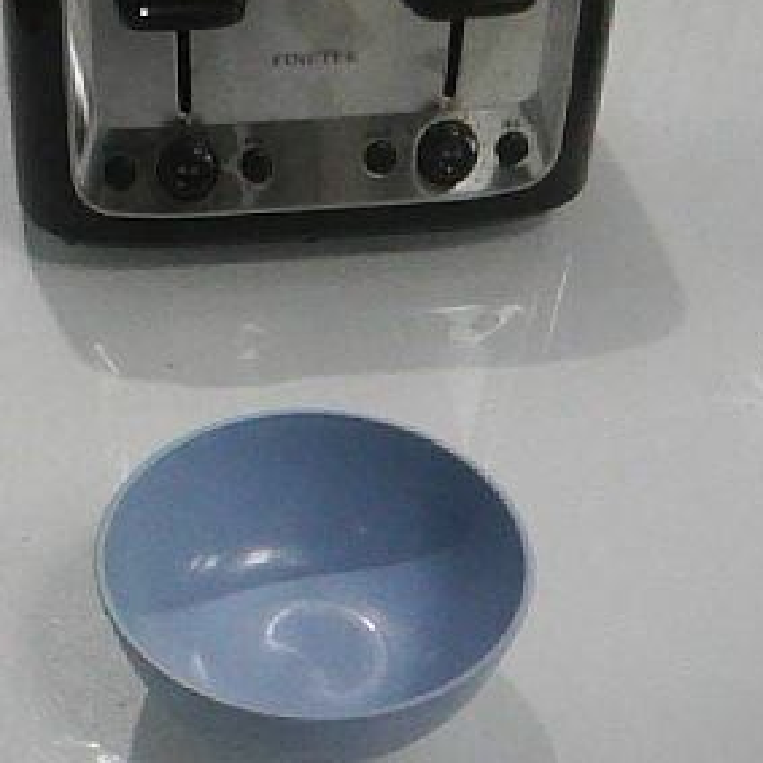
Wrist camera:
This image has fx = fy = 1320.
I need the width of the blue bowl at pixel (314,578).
about 13.0 centimetres

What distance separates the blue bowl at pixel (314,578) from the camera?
about 46.3 centimetres

